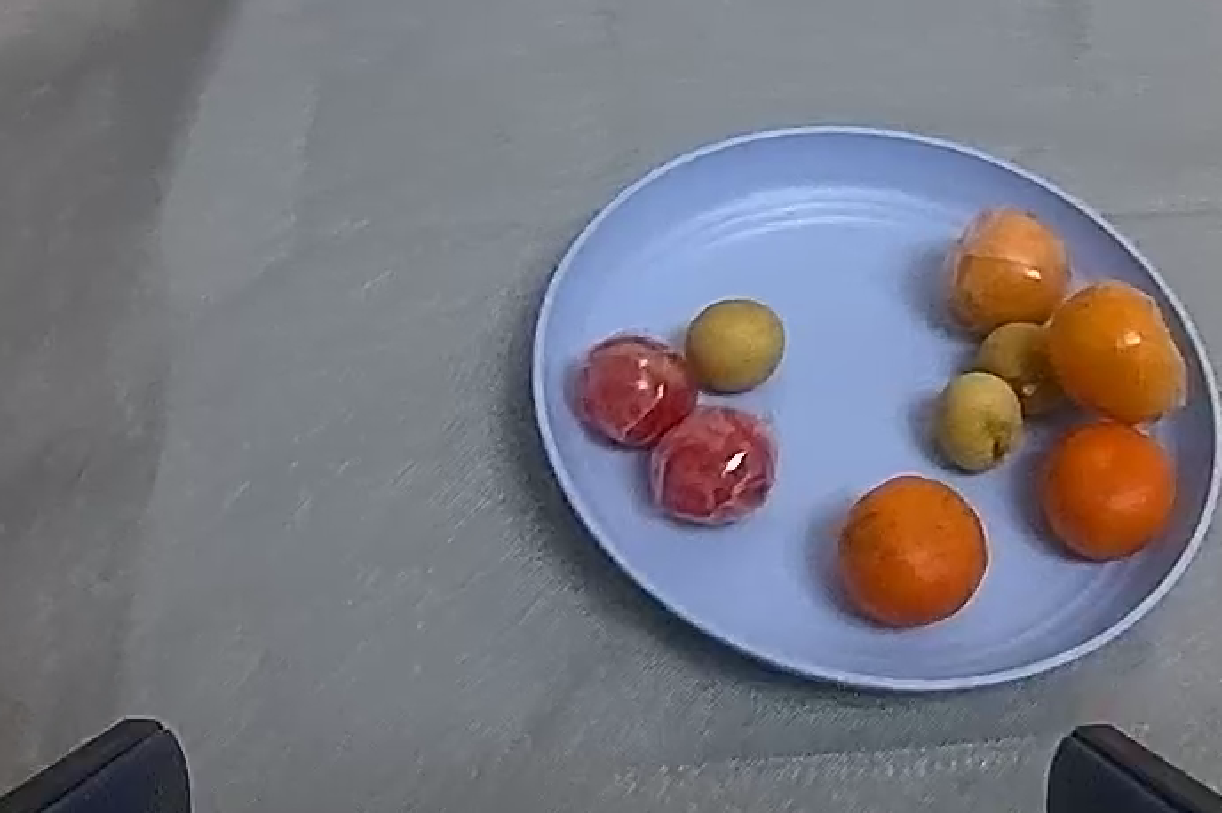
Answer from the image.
I'm curious how wide the red fruit at (631, 380) is. 3.2 centimeters
Tell me which of the blue plate at (839, 228) and the small yellow fruit at (977, 428) is more distant from the lens. The blue plate
Using depth, how far is the small yellow fruit at (977, 428) from the red fruit at (631, 380)? 9.9 centimeters
How far from the camera would you say the red fruit at (631, 380) is? 36.7 centimeters
